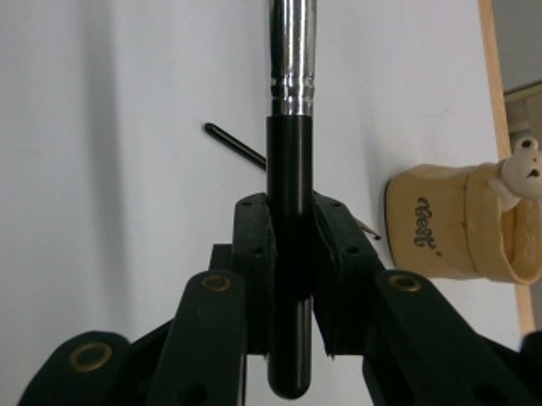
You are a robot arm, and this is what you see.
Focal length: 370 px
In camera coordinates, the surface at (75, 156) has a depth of 15.3 cm.
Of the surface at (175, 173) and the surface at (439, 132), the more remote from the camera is the surface at (439, 132).
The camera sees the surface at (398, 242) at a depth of 26.1 cm.
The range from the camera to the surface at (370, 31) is 29.1 cm.
